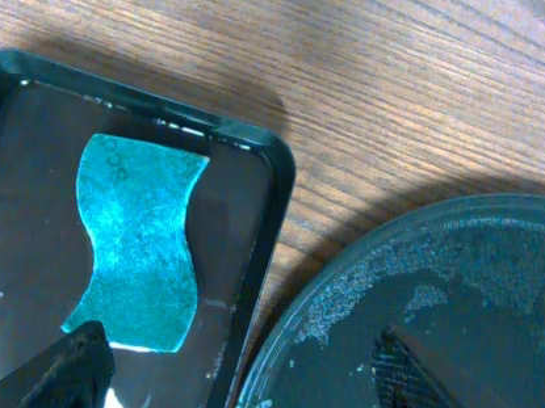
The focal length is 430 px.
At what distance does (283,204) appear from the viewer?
24.9 centimetres

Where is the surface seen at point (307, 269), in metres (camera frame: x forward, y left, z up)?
(0.286, -0.023, -0.043)

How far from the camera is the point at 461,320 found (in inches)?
11.74

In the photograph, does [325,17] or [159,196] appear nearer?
[159,196]

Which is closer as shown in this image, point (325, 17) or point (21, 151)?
point (21, 151)

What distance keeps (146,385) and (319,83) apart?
225 millimetres

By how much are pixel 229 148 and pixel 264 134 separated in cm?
3.7

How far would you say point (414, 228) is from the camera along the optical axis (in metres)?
0.292

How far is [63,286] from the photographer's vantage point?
9.95 inches

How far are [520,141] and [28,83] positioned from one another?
33.4 cm

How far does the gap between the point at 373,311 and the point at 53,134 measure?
0.770ft

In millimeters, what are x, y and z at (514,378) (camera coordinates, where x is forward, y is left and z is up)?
(303, -164, -119)

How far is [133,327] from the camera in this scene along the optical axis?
0.236m

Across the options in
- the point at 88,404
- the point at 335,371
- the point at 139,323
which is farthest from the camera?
the point at 335,371

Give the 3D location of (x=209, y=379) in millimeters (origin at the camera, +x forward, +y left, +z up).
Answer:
(267, 40, -110)

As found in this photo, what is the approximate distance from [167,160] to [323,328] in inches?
5.76

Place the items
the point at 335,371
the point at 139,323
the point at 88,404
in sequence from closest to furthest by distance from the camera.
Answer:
the point at 88,404, the point at 139,323, the point at 335,371

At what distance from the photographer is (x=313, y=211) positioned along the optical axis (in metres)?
0.287

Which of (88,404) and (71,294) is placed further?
(71,294)

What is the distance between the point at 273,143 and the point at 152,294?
0.111 m

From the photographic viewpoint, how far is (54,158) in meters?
0.255

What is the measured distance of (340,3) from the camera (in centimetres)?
29.5

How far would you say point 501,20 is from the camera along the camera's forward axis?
0.315 m
